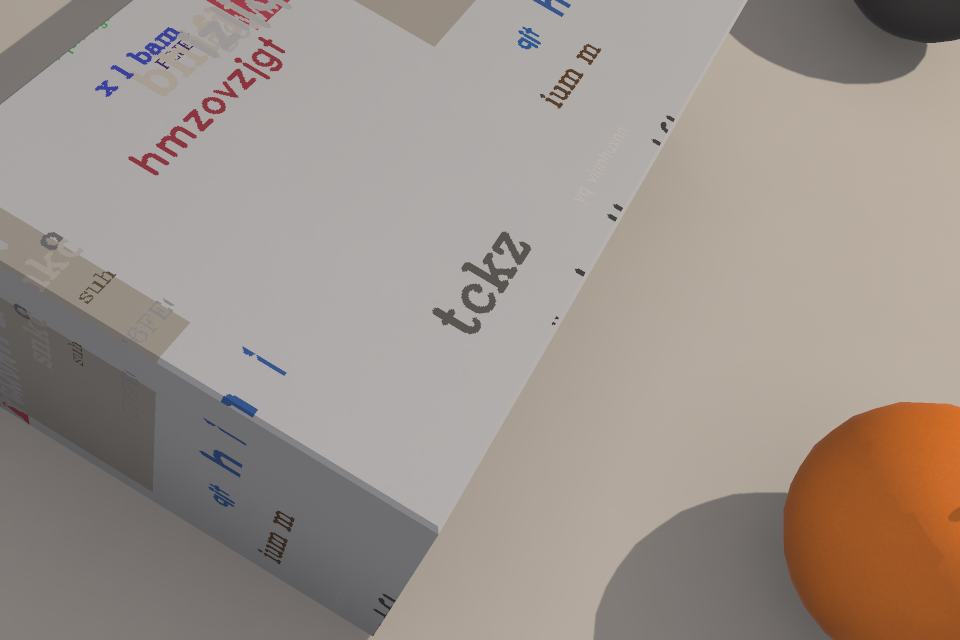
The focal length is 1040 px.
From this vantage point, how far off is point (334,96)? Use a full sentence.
Along the camera's viewing axis, point (334,96) is 21.4 cm out.
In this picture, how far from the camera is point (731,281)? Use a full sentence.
The range from the camera to point (731,281) is 29.9 cm.
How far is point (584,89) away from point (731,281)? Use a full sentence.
From point (584,89) to point (731,281) it is 9.0 cm.
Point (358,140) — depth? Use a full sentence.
Relative to the camera, point (358,140) sits at a depth of 20.9 cm.
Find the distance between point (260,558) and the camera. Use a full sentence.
In camera coordinates, point (260,558) has a depth of 21.5 cm.
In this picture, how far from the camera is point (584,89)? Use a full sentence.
From the lens, point (584,89) is about 23.5 cm away.
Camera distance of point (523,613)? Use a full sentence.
Point (523,613) has a depth from the camera of 22.9 cm.
